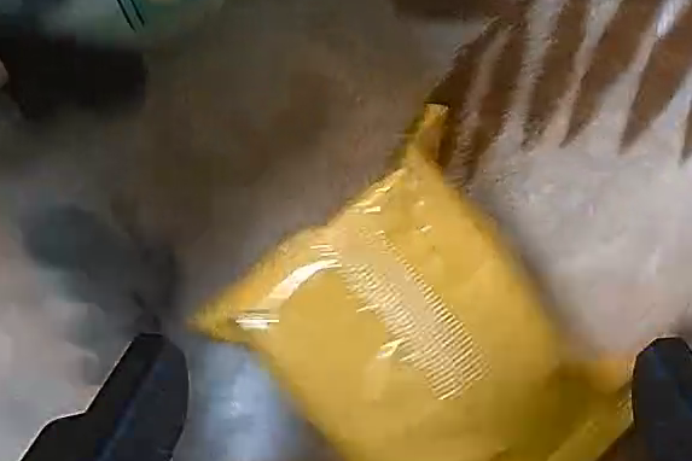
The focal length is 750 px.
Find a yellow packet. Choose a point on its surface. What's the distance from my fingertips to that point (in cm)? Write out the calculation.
Where the fingertips would meet: at (409, 354), depth: about 12.9 cm
Yellow packet: at (420, 355), depth: about 12.9 cm
Ahead = object depth - fingertip depth = 12.9 - 12.9 = 0.0 cm
Right of the fingertips: about 0.2 cm
Down from the fingertips: about 0.0 cm
Distance = sqrt(ahead^2 + right^2 + down^2) = sqrt(0.0^2 + 0.2^2 + 0.0^2) = 0.2 cm
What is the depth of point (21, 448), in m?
0.142
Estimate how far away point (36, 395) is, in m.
0.145
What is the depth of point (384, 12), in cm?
17.0
